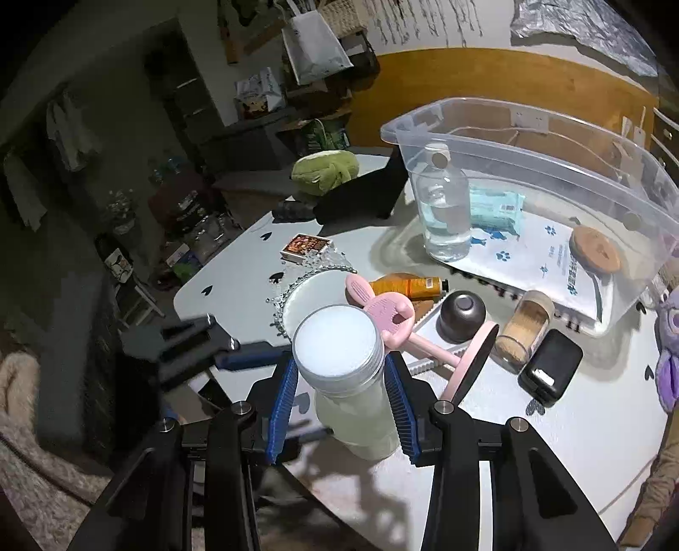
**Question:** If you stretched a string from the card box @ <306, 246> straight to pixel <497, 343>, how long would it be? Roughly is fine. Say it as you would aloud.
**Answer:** Thirty-five centimetres.

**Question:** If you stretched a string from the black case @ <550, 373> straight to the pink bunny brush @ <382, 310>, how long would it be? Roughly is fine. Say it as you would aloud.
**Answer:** Twenty-one centimetres.

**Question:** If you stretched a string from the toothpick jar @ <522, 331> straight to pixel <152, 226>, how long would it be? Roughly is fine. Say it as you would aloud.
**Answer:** Two hundred seventy-six centimetres.

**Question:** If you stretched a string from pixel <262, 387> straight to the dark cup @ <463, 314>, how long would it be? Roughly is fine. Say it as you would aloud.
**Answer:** Twenty-four centimetres.

